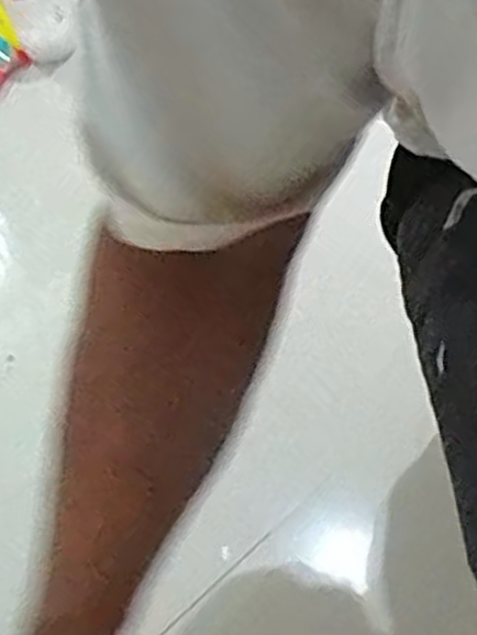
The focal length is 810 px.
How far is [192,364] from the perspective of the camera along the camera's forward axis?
1.378ft

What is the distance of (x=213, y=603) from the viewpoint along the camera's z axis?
0.618 m

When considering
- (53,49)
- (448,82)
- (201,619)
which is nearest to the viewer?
(448,82)

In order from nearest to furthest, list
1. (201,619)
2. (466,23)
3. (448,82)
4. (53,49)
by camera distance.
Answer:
(466,23) < (448,82) < (201,619) < (53,49)

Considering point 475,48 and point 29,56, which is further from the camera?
point 29,56

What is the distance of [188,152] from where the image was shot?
0.265 metres

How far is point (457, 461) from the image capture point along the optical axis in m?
0.291

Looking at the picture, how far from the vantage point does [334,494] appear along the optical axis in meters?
0.641

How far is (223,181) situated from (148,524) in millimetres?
208

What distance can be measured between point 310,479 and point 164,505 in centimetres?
24.8

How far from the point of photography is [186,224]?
29.5 cm

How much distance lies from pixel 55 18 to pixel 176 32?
84.2 centimetres

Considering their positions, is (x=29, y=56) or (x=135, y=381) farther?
(x=29, y=56)

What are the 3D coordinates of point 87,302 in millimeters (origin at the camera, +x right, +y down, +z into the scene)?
(-70, -7, 394)

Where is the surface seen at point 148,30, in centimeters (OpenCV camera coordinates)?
(-2.5, -8.2, 23.2)

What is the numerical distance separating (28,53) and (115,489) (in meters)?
0.756

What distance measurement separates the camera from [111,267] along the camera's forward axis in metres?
0.390

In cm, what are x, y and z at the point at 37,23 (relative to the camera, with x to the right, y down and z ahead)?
(-23.7, -35.2, 99.5)

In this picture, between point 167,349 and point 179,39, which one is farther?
point 167,349

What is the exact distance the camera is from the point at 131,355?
1.330 feet

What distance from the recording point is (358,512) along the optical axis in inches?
24.86

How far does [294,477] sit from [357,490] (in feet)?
0.171

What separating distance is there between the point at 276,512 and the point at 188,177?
16.54 inches
